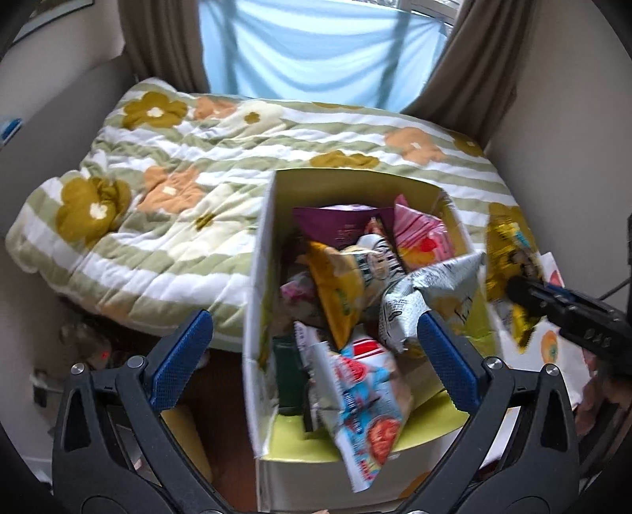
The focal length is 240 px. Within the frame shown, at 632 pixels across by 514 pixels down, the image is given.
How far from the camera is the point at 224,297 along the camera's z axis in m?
0.490

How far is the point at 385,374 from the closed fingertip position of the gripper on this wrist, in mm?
77

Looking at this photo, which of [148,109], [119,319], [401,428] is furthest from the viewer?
[148,109]

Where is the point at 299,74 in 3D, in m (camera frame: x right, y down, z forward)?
(-0.088, -0.952, 1.078)

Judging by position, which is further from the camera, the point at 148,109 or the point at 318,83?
the point at 318,83

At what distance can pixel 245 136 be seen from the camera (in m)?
0.891

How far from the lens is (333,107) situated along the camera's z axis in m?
1.056

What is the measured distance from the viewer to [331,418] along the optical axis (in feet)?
0.448

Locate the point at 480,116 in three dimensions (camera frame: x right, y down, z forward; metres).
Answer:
(0.993, -0.786, 1.044)

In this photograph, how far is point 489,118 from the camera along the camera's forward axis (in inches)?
40.48

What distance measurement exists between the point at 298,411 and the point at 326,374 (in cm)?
14.0

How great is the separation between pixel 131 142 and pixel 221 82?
2.350 ft

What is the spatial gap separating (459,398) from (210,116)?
3.908 feet

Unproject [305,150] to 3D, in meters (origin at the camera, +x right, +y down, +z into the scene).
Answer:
(-0.042, -0.390, 0.915)

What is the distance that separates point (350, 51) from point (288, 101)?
46.8 centimetres

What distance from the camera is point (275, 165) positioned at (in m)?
0.834

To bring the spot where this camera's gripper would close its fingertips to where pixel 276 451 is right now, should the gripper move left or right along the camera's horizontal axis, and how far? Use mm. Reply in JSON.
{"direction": "left", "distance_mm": 33}

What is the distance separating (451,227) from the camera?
1.013ft

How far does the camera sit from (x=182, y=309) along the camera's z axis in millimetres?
473

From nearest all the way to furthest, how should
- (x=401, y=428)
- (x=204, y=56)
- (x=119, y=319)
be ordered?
1. (x=401, y=428)
2. (x=119, y=319)
3. (x=204, y=56)

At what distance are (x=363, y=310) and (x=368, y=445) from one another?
5.14 inches

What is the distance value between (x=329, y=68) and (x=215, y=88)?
67.3cm

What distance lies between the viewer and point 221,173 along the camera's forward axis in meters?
0.757

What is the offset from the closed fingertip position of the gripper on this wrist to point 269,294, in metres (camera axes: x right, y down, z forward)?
(-0.052, 0.019, 0.136)

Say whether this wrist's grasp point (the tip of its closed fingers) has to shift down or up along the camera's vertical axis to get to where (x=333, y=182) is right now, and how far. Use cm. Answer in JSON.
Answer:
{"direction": "up", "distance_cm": 12.2}

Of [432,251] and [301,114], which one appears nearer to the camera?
[432,251]

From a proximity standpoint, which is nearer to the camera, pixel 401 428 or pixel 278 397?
pixel 401 428
